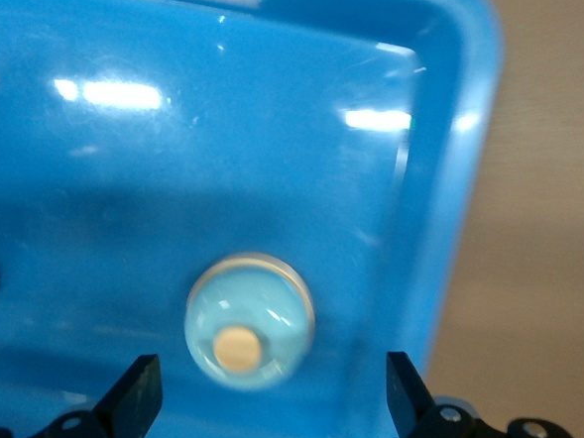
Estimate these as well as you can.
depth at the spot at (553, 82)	18.6 cm.
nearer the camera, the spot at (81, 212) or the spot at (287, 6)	The spot at (287, 6).
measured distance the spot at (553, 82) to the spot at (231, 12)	16.2 cm.
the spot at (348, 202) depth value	19.5 cm.
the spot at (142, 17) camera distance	18.7 cm.
